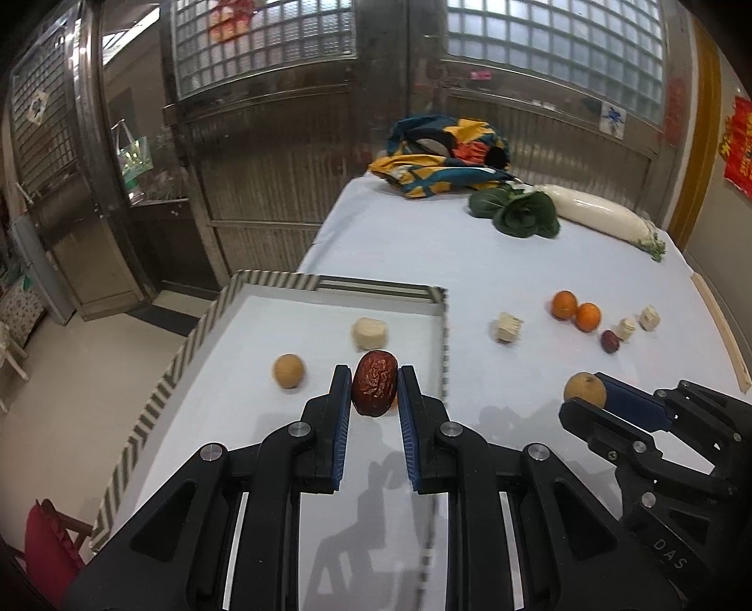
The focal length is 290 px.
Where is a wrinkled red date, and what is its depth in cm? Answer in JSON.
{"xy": [374, 382], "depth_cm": 11.5}
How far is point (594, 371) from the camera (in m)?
0.230
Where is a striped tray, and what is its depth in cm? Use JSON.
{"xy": [416, 293], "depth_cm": 27.9}
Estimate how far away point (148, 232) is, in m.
1.273
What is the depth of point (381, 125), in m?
0.630
